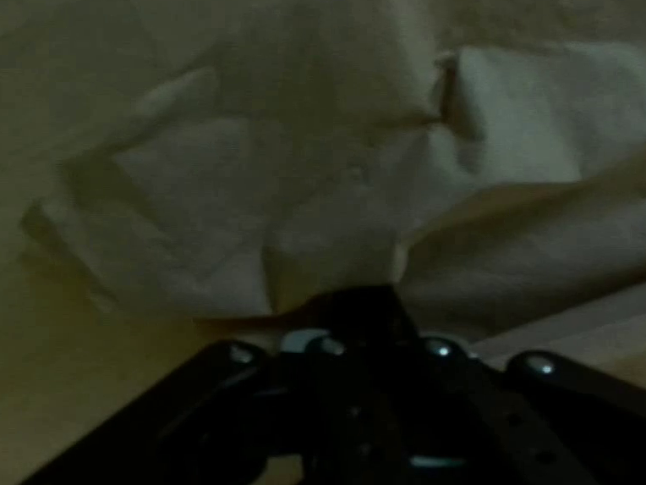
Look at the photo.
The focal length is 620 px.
(1) Compared with the surface at (573, 300), is the surface at (49, 343) closer to the camera? Return a boolean.
Solution: true
(2) Let me know the depth of the tissue @ (221, 191).
Solution: 5.8 in
(3) Which is the closer of the two, the surface at (371, 253) or the surface at (231, 369)?
Solution: the surface at (231, 369)
(4) Please report the distance between the lens and the surface at (496, 192).
Solution: 6.4 in
(5) Quick sanity check: the surface at (133, 138) more than 4 in out from the camera? Return a boolean.
Solution: true
(6) Report the depth value at the surface at (603, 99).
Solution: 6.6 in
(7) Estimate, in the real 3D scene, the distance from the surface at (49, 343) to the surface at (496, 192).
Solution: 4.7 in
(8) how far is it the tissue @ (221, 191) to the surface at (603, 99)
Solution: 3.9 in
